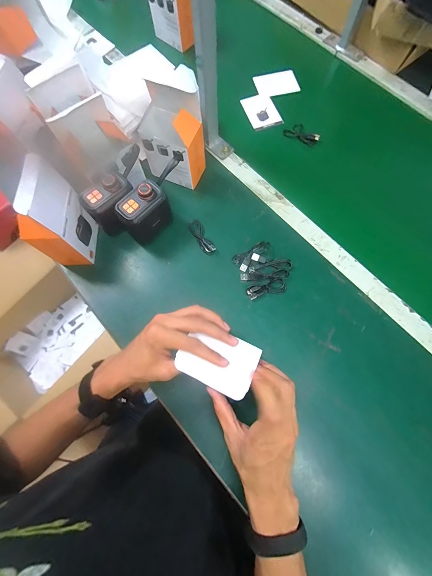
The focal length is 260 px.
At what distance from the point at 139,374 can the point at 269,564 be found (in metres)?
0.256

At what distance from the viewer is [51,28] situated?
44.6 centimetres

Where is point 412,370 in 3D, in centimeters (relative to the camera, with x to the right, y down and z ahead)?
(33.3, 14.0, 44.4)

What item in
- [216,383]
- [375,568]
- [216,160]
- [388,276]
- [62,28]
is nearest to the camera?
[216,383]

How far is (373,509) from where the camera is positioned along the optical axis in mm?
395

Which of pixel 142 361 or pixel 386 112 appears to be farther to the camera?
pixel 386 112

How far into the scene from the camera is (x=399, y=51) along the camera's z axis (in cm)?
59.3

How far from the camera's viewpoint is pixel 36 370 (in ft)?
3.484

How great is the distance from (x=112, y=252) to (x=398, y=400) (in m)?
0.566

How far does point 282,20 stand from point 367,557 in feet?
3.681

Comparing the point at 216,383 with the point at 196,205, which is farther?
the point at 196,205

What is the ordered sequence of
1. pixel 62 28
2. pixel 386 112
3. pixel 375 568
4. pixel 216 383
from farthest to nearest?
pixel 62 28 > pixel 386 112 > pixel 375 568 > pixel 216 383

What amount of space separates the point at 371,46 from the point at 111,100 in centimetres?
62.5

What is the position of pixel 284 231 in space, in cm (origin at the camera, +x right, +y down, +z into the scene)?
(13.5, -11.2, 51.8)

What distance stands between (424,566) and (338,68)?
1.011 metres

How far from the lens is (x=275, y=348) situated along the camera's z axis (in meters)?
0.459

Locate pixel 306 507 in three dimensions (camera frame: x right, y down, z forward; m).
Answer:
(0.132, 0.320, 0.381)

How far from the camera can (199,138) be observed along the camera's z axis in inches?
18.82

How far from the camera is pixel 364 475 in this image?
1.334 feet

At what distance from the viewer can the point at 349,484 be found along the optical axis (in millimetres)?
402

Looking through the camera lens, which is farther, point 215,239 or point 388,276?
point 388,276

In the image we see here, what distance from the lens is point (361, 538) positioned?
1.246 ft

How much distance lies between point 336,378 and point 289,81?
26.79 inches
